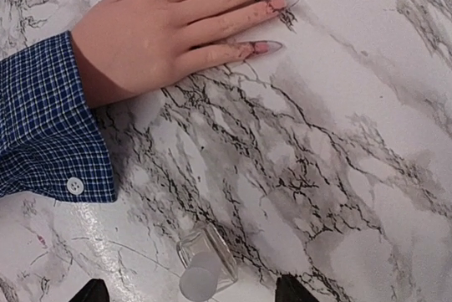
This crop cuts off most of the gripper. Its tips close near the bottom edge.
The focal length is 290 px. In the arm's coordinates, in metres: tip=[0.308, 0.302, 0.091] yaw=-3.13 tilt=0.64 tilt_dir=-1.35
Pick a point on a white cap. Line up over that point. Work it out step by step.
White cap: pixel (198, 284)
Spot straight below the gripper: (196, 283)
Offset right in the picture ≈ 0.001 m
Offset up in the picture ≈ 0.000 m
Picture right, in the arm's axes = (cos(yaw), sin(yaw)) = (cos(-3.13), sin(-3.13)) = (-1.000, -0.012)
Picture up, in the arm's axes = (-sin(yaw), cos(yaw)) = (0.012, -1.000)
Move = offset right · picture right + offset up · picture up = 0.001 · (-1.000, -0.012) + 0.000 · (0.012, -1.000) = (-0.001, 0.000) m
Target = tip + move = (0.308, 0.302) + (-0.001, 0.000) = (0.307, 0.302) m
Distance to move = √((-0.001)² + 0.000²) = 0.001 m
Lined up to begin with (within 0.02 m)? 0.001 < 0.02, so yes
